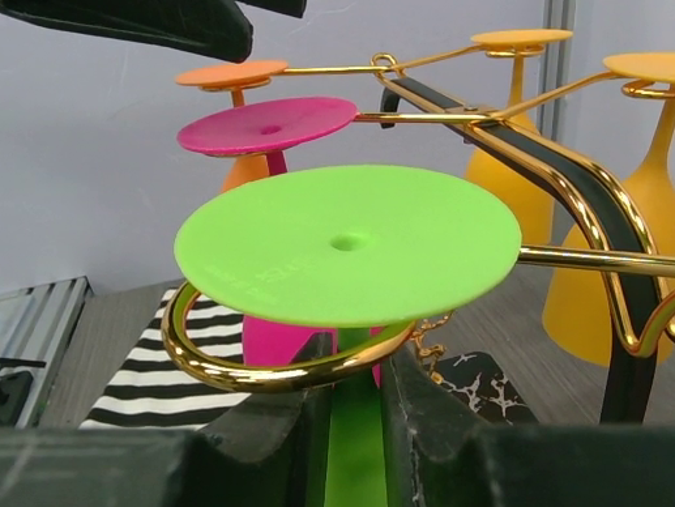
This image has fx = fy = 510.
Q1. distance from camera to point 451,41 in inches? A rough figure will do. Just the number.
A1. 28

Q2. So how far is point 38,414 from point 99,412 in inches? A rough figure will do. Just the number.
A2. 3

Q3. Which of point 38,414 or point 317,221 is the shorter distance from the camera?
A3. point 317,221

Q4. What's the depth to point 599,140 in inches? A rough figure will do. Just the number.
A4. 27

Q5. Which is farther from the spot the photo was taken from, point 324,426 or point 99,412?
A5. point 99,412

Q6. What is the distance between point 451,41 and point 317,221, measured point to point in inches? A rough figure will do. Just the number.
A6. 26

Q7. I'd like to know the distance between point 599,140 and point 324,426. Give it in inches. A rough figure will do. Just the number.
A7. 28

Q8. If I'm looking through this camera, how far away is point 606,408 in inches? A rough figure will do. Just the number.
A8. 7

